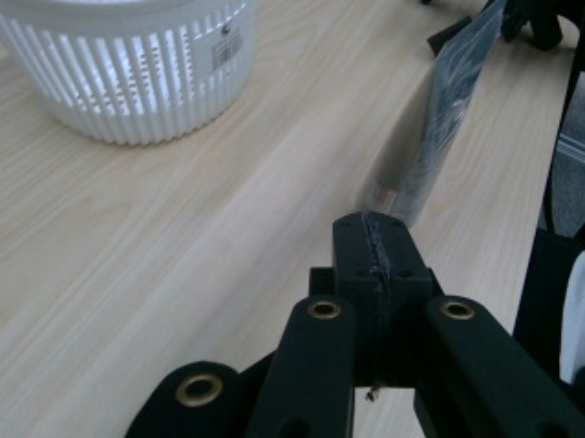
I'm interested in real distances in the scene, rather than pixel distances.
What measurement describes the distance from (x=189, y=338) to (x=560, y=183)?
4.362ft

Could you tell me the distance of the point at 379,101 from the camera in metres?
0.321

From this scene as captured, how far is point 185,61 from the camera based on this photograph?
0.228m

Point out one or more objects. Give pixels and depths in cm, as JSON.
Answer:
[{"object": "basket", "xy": [130, 70], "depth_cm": 21.8}, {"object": "tube", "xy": [441, 117], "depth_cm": 16.4}]

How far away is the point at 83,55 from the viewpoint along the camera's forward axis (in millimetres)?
208

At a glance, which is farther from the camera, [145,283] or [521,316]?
[521,316]

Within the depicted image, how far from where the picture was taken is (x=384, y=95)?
32.6 cm

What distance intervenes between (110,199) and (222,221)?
0.067 metres

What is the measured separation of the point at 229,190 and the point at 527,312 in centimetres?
26.5

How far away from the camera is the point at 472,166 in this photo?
0.949ft

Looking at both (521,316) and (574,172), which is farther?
(574,172)

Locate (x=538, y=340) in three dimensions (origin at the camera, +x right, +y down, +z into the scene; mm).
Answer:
(203, 101, 308)

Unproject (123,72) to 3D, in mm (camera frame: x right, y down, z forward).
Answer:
(-88, -77, 217)

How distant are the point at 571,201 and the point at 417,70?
42.68 inches

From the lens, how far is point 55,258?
22.6 centimetres

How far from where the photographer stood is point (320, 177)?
271 millimetres

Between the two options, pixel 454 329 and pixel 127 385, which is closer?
pixel 454 329

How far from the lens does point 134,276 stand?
22.4 cm
